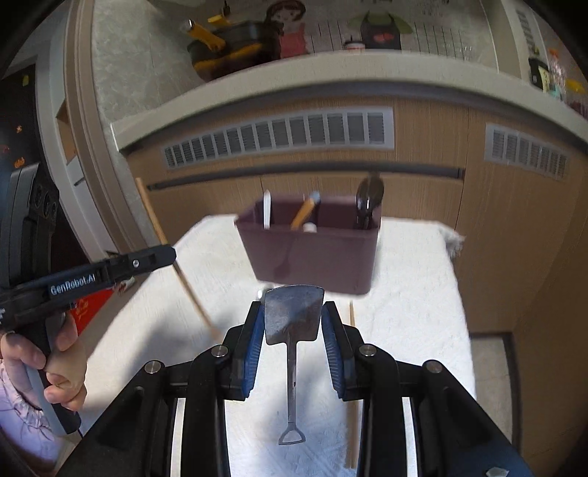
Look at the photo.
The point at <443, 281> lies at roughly 281 mm from the camera.
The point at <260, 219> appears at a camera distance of 350 mm.
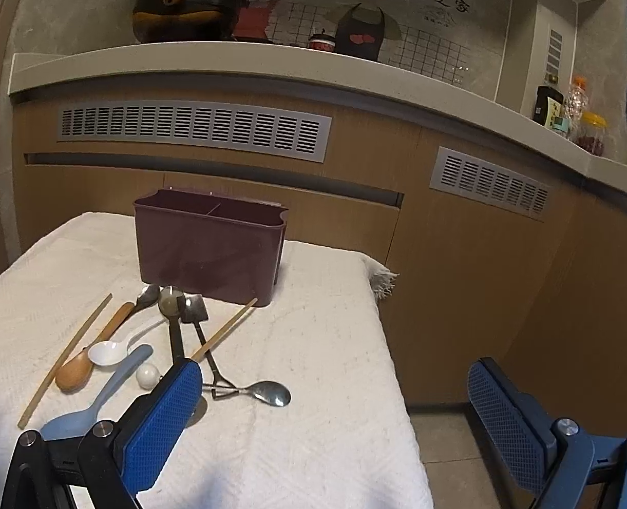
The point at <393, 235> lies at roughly 565 mm from the camera.
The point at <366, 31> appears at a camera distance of 866 mm.
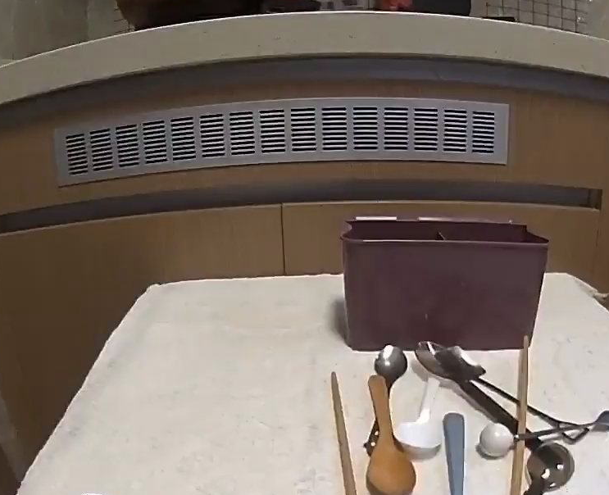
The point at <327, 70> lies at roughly 595 mm from the camera.
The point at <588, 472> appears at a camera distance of 268 mm.
